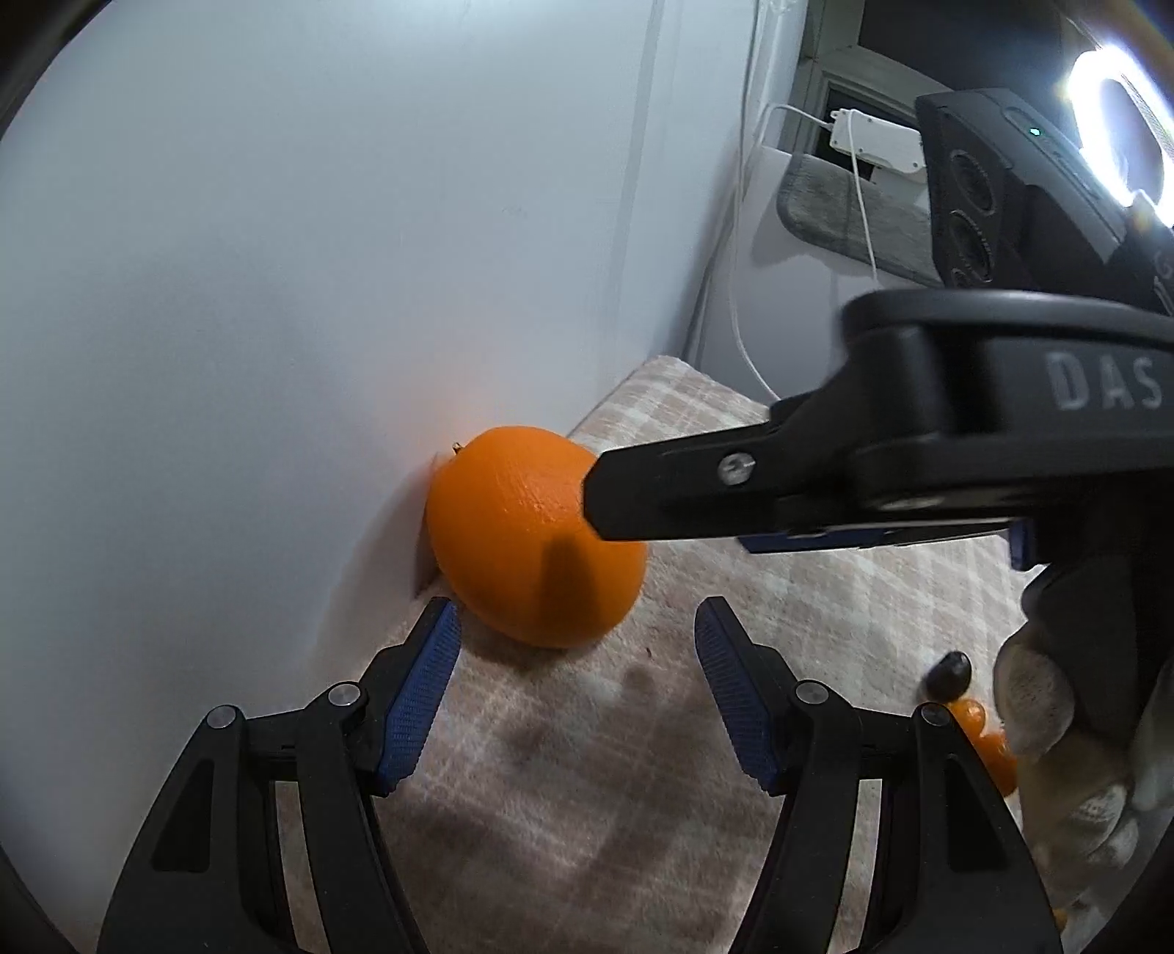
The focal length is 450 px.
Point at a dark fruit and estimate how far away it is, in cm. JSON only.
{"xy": [939, 687], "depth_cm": 14.5}
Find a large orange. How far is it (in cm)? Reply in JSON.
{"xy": [515, 548], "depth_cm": 12.0}
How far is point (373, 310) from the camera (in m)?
0.088
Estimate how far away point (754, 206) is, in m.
0.347
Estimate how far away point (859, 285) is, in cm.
34.1
